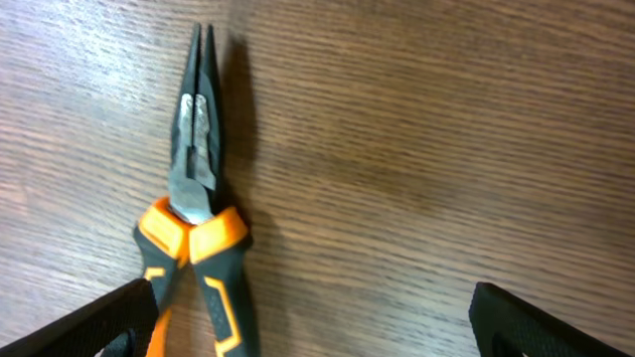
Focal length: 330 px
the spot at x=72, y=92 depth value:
13 centimeters
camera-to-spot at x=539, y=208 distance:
12 centimeters
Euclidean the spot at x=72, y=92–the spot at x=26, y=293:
10 centimeters
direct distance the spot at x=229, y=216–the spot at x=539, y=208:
11 centimeters
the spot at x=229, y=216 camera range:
11 centimeters
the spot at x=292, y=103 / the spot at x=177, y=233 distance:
6 centimeters
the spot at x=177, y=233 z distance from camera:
11 centimeters
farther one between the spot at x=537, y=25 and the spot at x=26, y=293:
the spot at x=26, y=293
